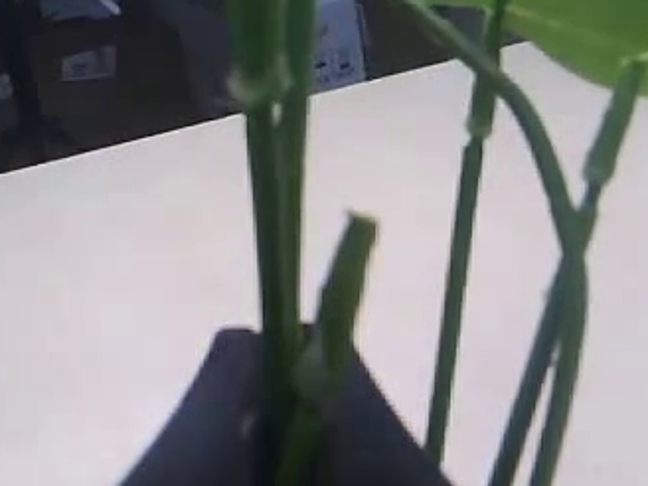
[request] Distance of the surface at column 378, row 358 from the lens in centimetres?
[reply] about 49.1 cm
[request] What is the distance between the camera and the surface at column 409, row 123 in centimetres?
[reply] about 78.0 cm
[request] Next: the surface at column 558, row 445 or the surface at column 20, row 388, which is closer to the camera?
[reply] the surface at column 558, row 445
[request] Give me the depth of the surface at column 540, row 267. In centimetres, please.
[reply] about 55.3 cm
